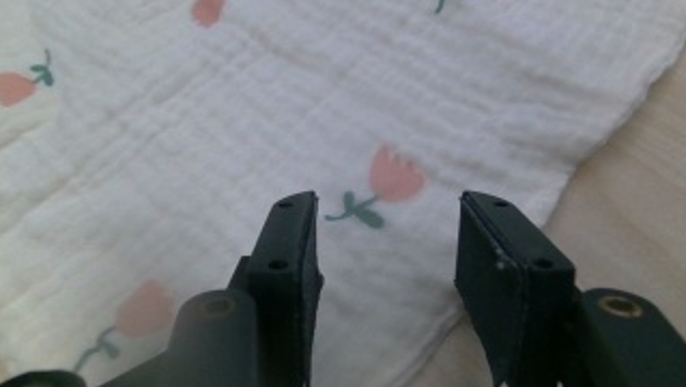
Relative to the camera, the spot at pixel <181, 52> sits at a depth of 16.3 centimetres.
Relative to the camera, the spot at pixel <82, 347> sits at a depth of 11.8 centimetres.
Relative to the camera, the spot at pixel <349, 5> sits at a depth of 16.6 centimetres.
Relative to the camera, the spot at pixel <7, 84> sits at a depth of 16.4 centimetres.
